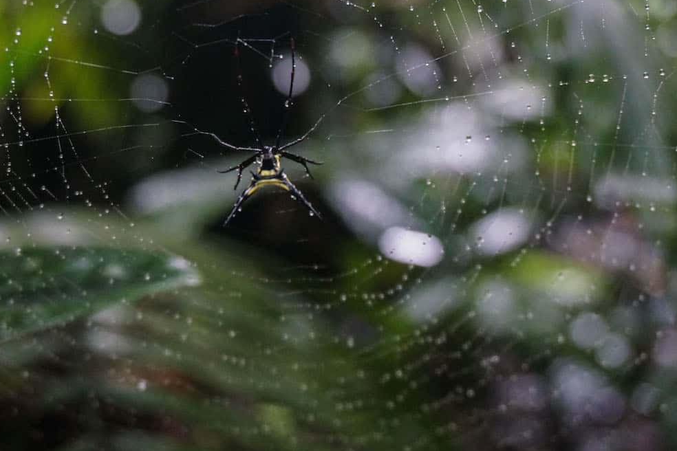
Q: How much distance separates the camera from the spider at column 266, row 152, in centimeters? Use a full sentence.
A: From where the picture was taken, the spider at column 266, row 152 is about 21.8 centimetres away.
